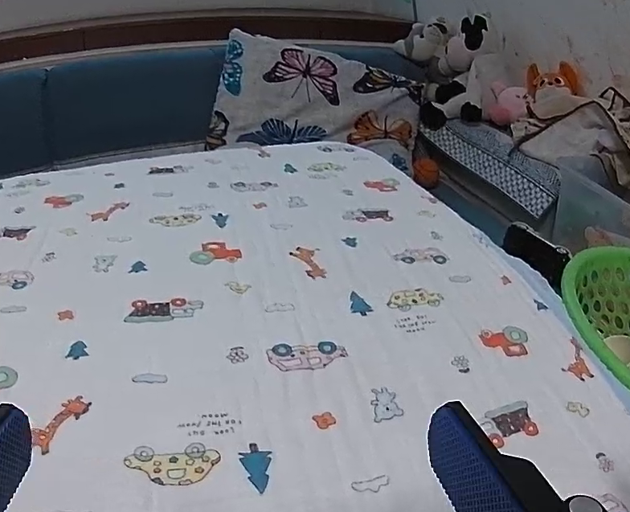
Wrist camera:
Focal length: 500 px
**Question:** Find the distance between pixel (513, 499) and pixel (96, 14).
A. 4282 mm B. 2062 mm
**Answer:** B.

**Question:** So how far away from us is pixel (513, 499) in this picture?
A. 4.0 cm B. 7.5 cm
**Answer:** B.

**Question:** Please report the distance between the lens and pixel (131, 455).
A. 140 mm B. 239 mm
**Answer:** B.

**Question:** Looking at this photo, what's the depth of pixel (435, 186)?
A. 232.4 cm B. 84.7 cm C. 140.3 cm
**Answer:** C.

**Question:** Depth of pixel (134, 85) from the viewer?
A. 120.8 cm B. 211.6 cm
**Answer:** A.

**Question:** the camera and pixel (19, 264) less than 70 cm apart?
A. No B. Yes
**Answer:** B.

